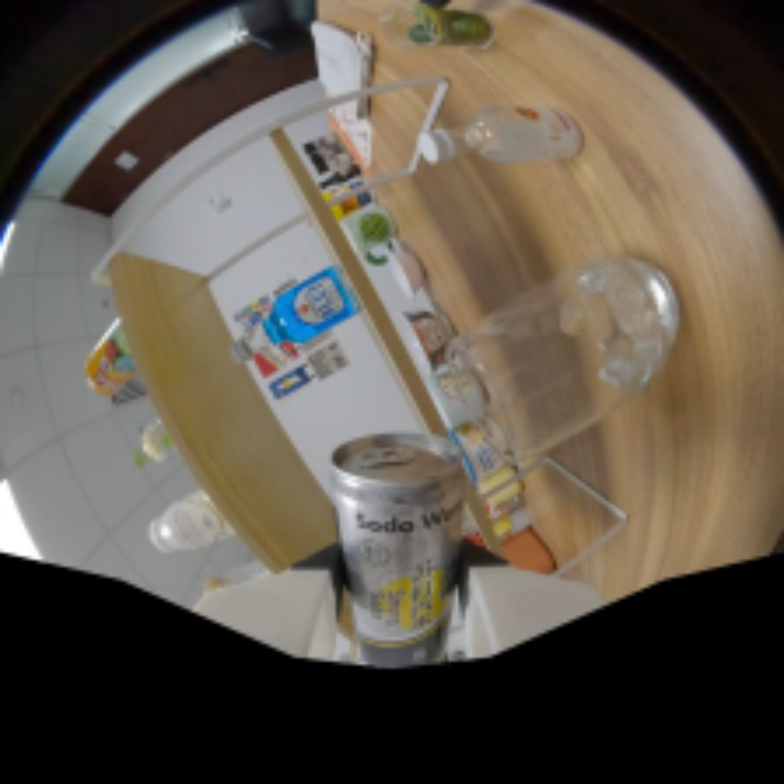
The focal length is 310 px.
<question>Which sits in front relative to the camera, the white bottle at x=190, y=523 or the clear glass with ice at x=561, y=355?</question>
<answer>clear glass with ice</answer>
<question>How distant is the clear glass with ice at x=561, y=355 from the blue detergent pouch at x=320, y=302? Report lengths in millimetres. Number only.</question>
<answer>147</answer>
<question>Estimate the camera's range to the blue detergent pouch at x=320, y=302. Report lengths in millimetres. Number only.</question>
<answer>188</answer>
